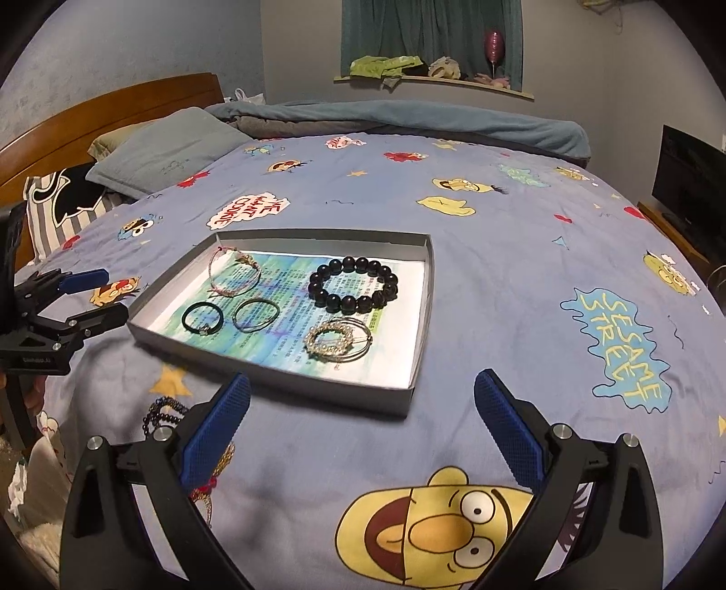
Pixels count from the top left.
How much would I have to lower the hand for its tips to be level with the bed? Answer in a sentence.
To bring its tips level with the bed, the hand must descend 6.3 cm.
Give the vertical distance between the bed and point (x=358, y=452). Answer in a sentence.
Relative to the bed, the height of point (x=358, y=452) is 0.0 cm.
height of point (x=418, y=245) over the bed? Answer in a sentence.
Measured up from the bed, point (x=418, y=245) is at 2.1 cm.
